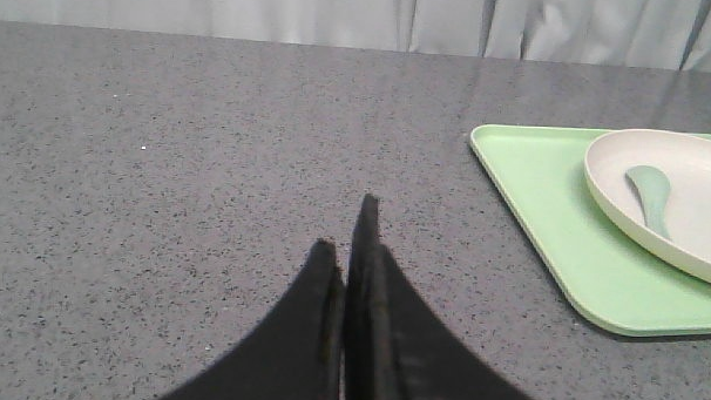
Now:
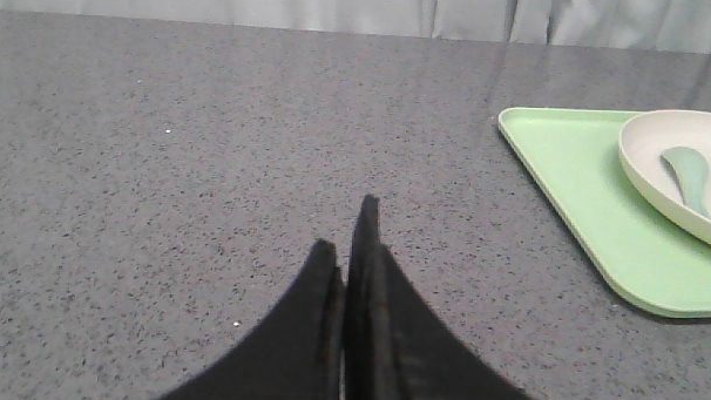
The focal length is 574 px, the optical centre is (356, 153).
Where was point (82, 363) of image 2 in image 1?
[54, 390]
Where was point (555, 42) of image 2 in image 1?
[528, 58]
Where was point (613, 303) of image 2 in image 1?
[574, 321]
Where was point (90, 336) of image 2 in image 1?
[62, 362]
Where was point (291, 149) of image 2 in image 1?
[266, 167]
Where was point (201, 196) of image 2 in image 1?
[175, 216]
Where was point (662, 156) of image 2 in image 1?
[626, 175]
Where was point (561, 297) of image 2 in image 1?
[525, 316]
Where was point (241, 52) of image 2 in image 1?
[218, 65]
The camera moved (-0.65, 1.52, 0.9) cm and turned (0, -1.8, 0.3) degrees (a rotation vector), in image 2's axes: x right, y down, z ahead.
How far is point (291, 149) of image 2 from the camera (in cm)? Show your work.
Same point in image 1: (266, 167)
Lens distortion: small
Without the rotation = (266, 167) rotated by (0, 1.8, -0.3) degrees = (284, 167)
Disparity in y = 167 - 149 = 18 px
Pixels from centre = 167 - 153 = 14 px
Depth = (focal length * move down - pixels from centre * move ahead) / disparity = (574 * 1.52 - 14 * 0.9) / 18 = (872.48 - 12.6) / 18 = 859.88 / 18 = 47.8 cm
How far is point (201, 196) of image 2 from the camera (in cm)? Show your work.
Same point in image 1: (175, 216)
Lens distortion: small
Without the rotation = (175, 216) rotated by (0, 1.8, -0.3) degrees = (195, 216)
Disparity in y = 216 - 196 = 20 px
Pixels from centre = 216 - 153 = 63 px
Depth = (focal length * move down - pixels from centre * move ahead) / disparity = (574 * 1.52 - 63 * 0.9) / 20 = (872.48 - 56.7) / 20 = 815.78 / 20 = 40.8 cm
